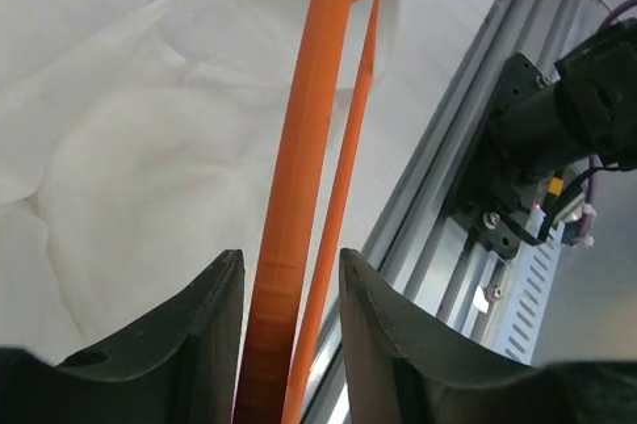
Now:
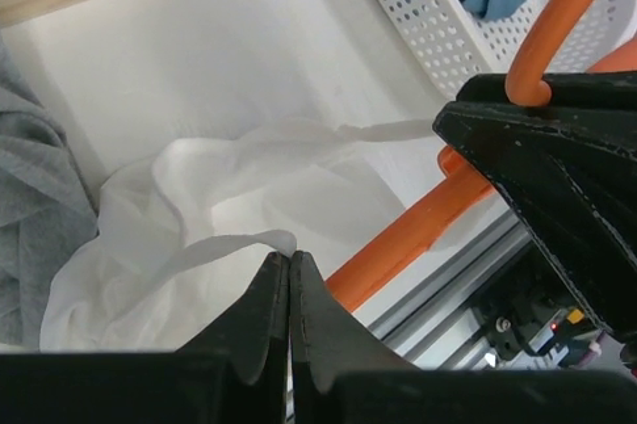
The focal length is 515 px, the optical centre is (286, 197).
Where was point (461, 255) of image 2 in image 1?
[415, 161]
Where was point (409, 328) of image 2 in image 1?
[392, 266]
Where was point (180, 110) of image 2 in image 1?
out of view
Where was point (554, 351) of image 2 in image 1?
[553, 230]
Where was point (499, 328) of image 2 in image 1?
[490, 225]
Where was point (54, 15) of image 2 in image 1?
out of view
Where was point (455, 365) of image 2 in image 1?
[459, 287]
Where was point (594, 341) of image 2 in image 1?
[584, 204]
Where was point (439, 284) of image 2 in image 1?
[404, 202]
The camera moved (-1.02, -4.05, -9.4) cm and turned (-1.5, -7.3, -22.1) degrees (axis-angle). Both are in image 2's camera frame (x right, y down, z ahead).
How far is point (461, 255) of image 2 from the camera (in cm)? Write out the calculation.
In image 1: (415, 161)
Lens distortion: small
Corrected for the turn = (415, 161) rotated by (1.5, 7.3, 22.1) degrees = (493, 212)
Shift in y = 212 - 255 = -43 px
Pixels from centre = 212 - 197 = 15 px
Depth = (focal length * move down - pixels from centre * move ahead) / shift = (515 * (-4.05) - 15 * (-9.4)) / (-43) = (-2085.75 - (-141)) / (-43) = -1944.75 / (-43) = 45.2 cm
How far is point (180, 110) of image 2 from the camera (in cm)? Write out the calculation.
In image 1: out of view, so can't triangulate
Depth by eye ≈ 35.2 cm
